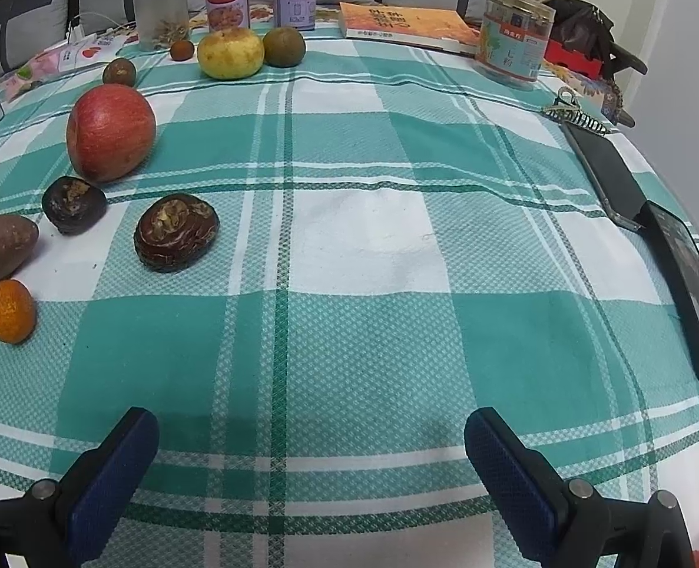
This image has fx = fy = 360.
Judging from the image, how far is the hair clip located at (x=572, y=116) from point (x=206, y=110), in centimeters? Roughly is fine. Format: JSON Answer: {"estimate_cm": 39}
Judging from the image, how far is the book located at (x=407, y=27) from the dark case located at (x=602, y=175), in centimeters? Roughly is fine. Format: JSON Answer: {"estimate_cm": 35}
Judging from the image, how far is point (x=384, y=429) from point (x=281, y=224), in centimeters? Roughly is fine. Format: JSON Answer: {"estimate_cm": 11}
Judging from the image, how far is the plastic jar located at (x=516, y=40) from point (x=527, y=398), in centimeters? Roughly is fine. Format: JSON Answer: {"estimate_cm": 42}
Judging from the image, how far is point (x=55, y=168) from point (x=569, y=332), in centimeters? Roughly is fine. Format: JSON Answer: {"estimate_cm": 37}
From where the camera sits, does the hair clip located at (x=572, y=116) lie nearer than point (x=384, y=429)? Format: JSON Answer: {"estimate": false}
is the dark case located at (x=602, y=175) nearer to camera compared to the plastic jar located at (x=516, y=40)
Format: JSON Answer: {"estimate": true}
